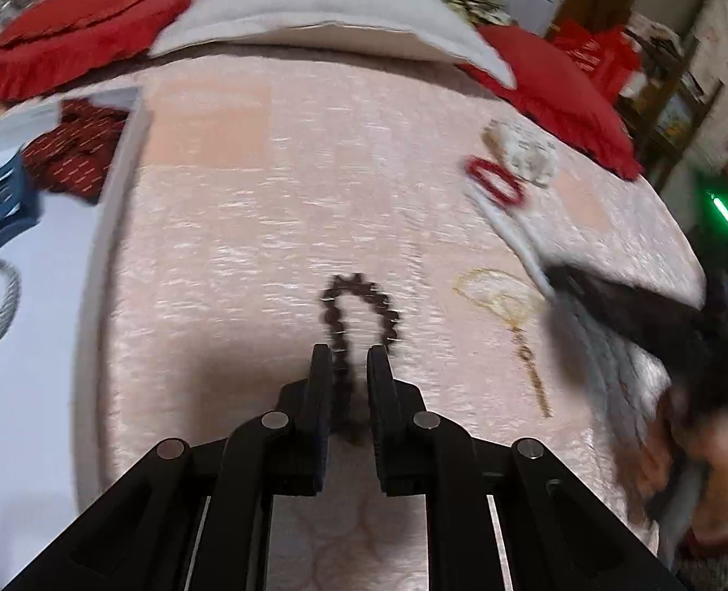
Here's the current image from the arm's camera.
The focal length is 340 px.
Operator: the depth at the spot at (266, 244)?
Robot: Around 182 mm.
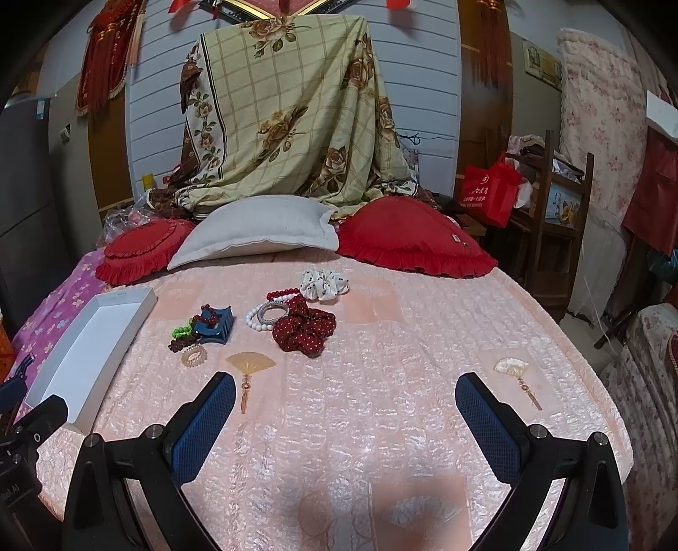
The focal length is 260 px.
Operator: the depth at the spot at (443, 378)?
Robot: Around 324 mm.
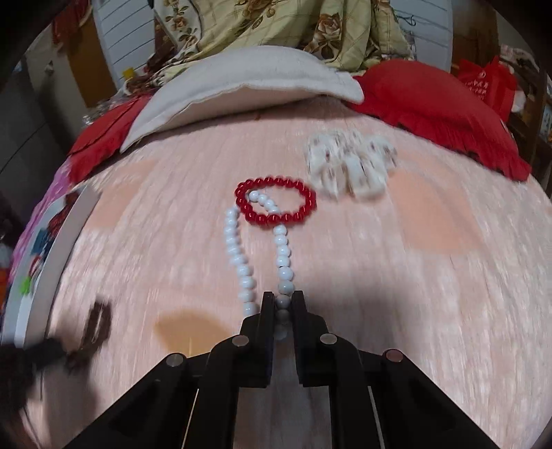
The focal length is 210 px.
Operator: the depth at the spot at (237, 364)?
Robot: Around 71 mm.
